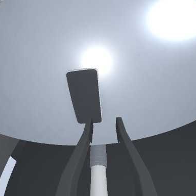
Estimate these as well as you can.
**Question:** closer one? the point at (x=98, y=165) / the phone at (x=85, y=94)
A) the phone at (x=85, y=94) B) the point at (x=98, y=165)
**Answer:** A) the phone at (x=85, y=94)

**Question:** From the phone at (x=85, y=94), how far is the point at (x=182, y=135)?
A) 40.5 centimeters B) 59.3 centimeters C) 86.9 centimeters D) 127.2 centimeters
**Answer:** C) 86.9 centimeters

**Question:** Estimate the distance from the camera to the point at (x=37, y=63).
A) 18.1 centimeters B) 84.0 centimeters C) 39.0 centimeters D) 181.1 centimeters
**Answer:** A) 18.1 centimeters

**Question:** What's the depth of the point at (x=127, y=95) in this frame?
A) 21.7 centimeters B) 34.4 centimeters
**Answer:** A) 21.7 centimeters

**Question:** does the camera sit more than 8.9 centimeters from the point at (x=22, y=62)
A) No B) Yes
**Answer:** B) Yes

